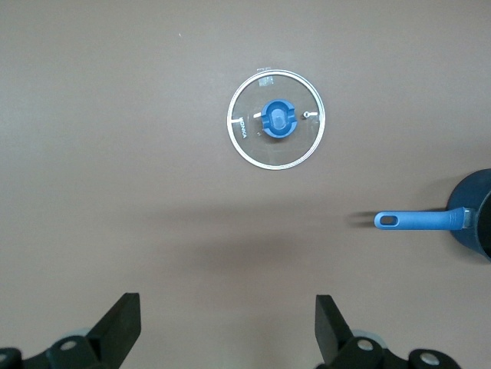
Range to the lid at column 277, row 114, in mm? 475 mm
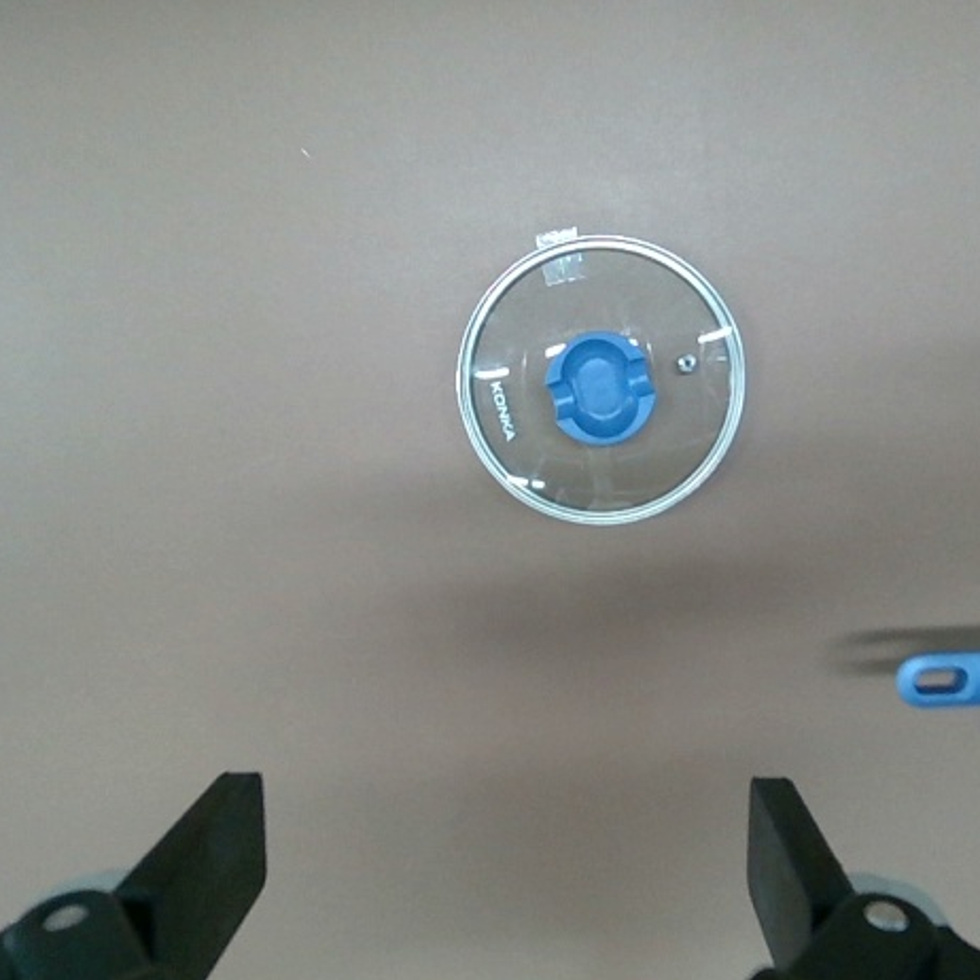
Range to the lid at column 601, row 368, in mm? 444 mm
